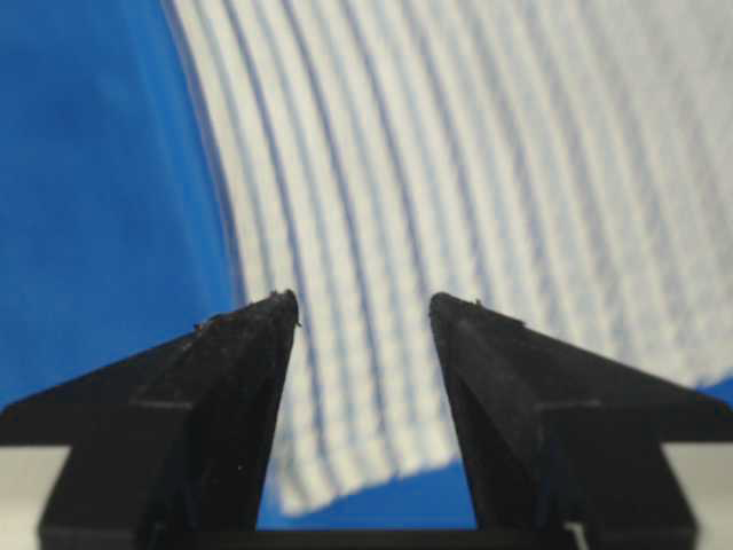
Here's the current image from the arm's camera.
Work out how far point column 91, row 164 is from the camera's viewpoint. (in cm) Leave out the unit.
35.1
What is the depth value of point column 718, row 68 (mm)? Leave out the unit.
354
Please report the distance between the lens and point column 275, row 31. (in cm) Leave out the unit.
36.3
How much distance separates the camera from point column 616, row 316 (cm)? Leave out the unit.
33.1
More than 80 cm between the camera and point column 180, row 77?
no
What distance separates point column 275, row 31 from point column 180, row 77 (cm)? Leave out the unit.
5.1
